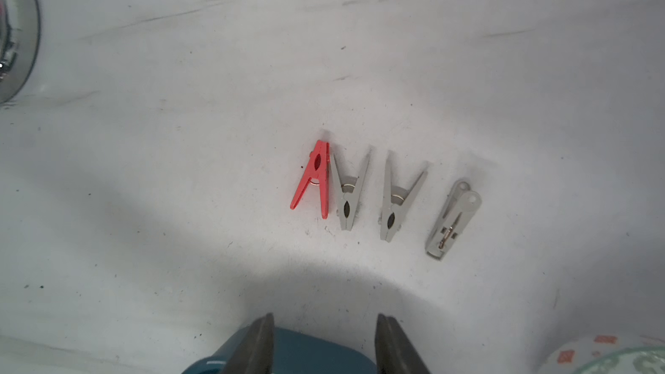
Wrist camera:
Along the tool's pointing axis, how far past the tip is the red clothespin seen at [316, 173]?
About 133 mm.
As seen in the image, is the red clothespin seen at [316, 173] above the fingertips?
Yes.
